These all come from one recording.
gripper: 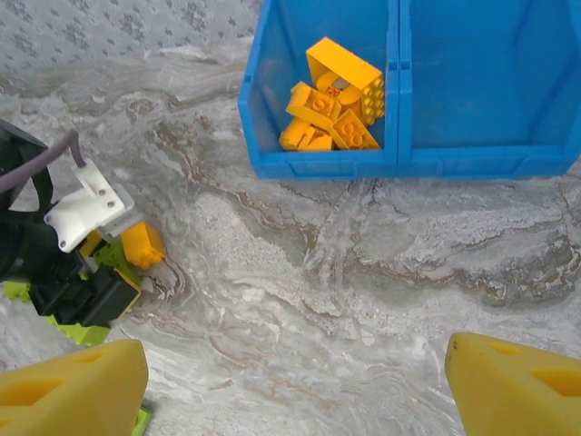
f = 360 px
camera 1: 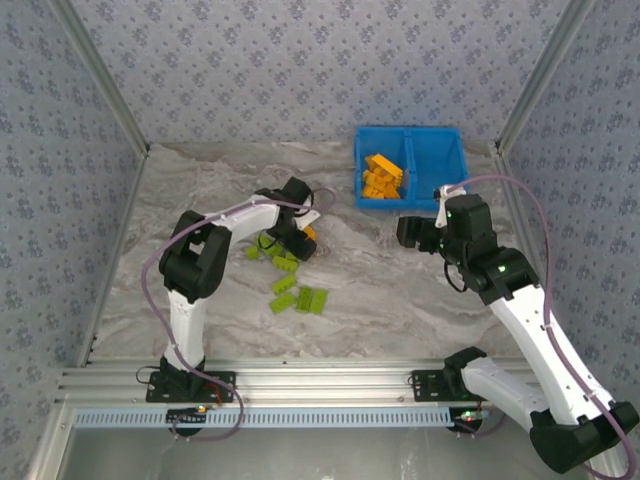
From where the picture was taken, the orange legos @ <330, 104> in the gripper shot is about 15.9 in away.
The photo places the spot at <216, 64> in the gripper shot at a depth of 21.8 in.
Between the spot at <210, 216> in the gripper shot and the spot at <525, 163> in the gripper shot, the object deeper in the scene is the spot at <210, 216> in the gripper shot.
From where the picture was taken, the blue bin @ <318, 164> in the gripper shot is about 14.6 in away.
